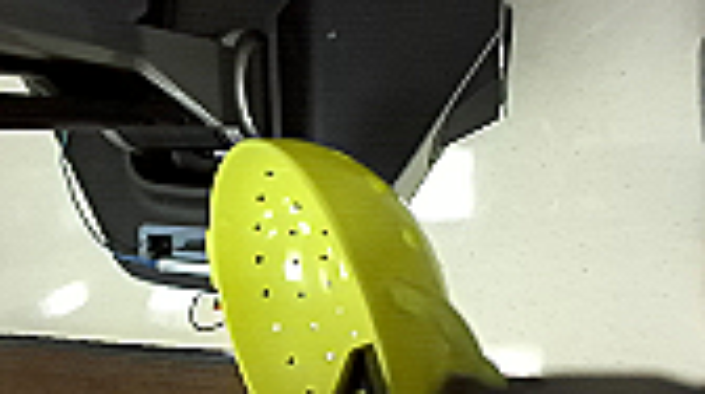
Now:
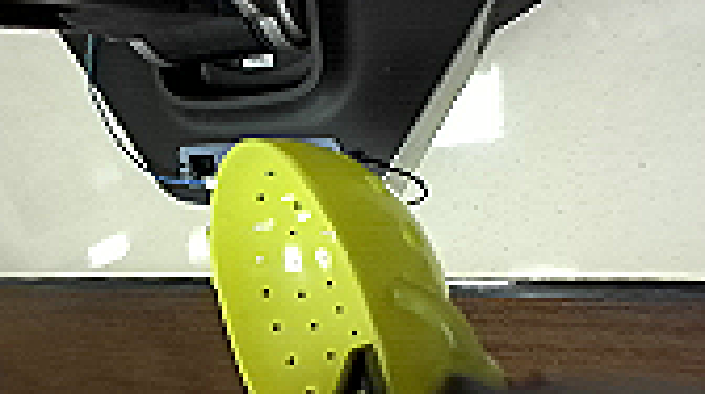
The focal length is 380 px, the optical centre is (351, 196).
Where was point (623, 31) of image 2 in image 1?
[562, 149]
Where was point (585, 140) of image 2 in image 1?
[533, 242]
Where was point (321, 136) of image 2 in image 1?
hidden
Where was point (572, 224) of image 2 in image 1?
[523, 321]
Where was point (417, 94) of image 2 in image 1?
hidden
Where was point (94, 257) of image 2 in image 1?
[40, 316]
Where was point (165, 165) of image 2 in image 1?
[124, 241]
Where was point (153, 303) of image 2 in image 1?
[95, 372]
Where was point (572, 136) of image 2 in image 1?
[521, 237]
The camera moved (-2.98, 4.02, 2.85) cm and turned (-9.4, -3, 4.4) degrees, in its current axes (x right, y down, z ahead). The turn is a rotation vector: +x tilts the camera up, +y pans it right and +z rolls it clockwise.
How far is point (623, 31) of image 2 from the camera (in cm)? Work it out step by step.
Same point in image 1: (562, 149)
Lens distortion: small
Without the rotation = (562, 149) rotated by (9.4, 3, -4.4) degrees = (591, 63)
Shift in x = 591 - 623 = -32 px
Pixels from centre = 591 - 351 = 240 px
Depth = (focal length * move right - pixels from centre * move ahead) / shift = (380 * (-2.98) - 240 * 2.85) / (-32) = (-1132.4 - 684) / (-32) = -1816.4 / (-32) = 56.8 cm
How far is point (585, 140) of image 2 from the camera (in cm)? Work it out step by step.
Same point in image 1: (533, 242)
Lens distortion: small
Without the rotation = (533, 242) rotated by (9.4, 3, -4.4) degrees = (558, 165)
Shift in x = 558 - 585 = -27 px
Pixels from centre = 558 - 351 = 207 px
Depth = (focal length * move right - pixels from centre * move ahead) / shift = (380 * (-2.98) - 207 * 2.85) / (-27) = (-1132.4 - 589.95) / (-27) = -1722.35 / (-27) = 63.8 cm
